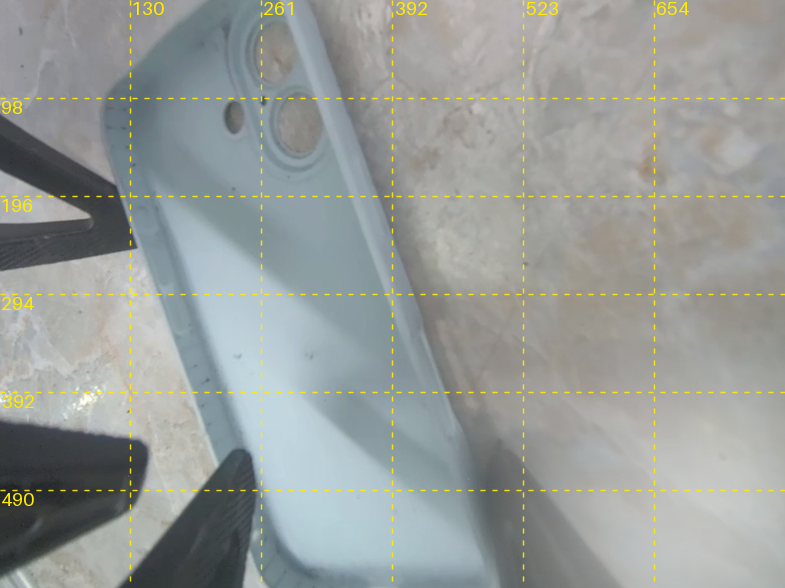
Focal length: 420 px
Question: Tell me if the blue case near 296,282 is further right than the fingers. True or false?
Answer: False.

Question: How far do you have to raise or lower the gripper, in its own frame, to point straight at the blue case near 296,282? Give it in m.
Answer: Up: 0.028 metres.

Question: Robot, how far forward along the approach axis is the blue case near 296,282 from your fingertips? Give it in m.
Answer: 0.032 metres.

